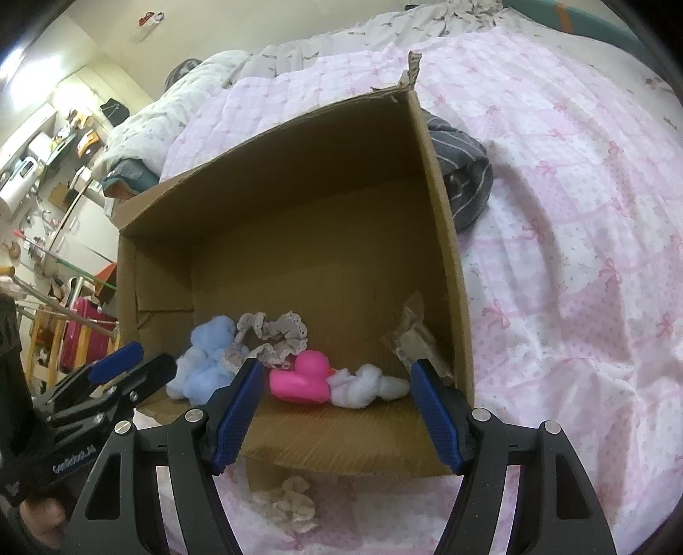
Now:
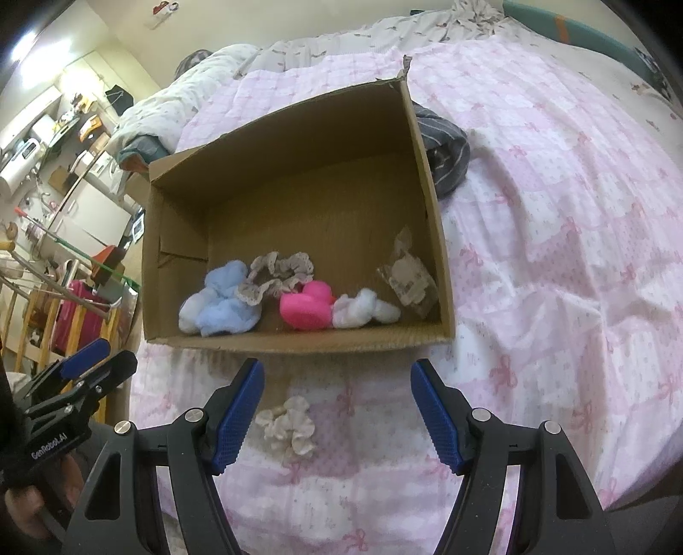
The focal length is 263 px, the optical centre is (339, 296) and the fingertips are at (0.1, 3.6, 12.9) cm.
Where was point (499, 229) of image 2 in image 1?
[528, 274]
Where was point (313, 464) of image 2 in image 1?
[316, 534]
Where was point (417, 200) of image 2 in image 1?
[430, 242]
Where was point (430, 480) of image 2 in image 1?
out of view
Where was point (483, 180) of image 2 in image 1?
[507, 208]
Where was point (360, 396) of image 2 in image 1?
[363, 486]
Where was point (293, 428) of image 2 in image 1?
[293, 510]
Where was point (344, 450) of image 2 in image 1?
[347, 528]
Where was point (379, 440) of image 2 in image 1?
[382, 522]
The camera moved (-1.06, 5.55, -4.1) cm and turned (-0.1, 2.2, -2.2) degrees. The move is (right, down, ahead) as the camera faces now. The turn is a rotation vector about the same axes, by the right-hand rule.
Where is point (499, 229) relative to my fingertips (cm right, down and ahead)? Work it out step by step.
Match in image 1: (528, 274)
Lens distortion: too large to triangulate
Depth by eye: about 22.1 cm
Right of the camera: about 15.9 cm
Down from the camera: about -6.6 cm
Offset = (right, down, depth) - fingertips = (15.9, -6.6, 22.1) - (0.1, 3.6, 12.9) = (15.8, -10.2, 9.2) cm
Between the fingers? no
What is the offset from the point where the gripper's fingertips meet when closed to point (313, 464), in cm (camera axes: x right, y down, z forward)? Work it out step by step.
Match in image 1: (316, 534)
Lens distortion: too large to triangulate
Depth by eye: about 19.0 cm
Right of the camera: about -2.2 cm
Down from the camera: about 14.3 cm
Offset = (right, down, depth) - fingertips = (-2.2, 14.3, 19.0) - (0.1, 3.6, 12.9) = (-2.3, 10.7, 6.1) cm
Between the fingers? no
